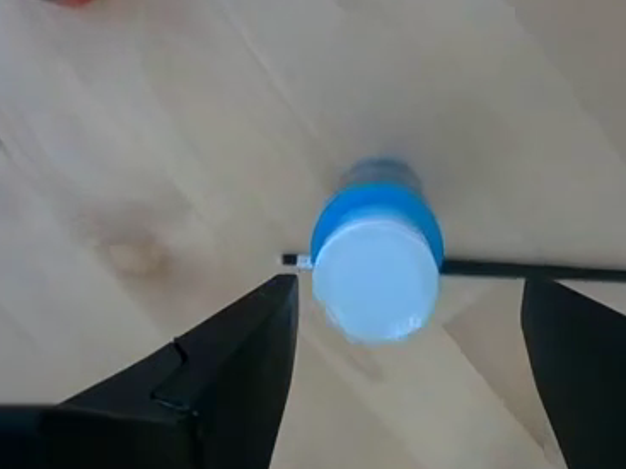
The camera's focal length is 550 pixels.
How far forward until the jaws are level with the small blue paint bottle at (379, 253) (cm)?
0.9
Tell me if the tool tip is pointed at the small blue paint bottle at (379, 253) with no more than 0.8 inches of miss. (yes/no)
yes
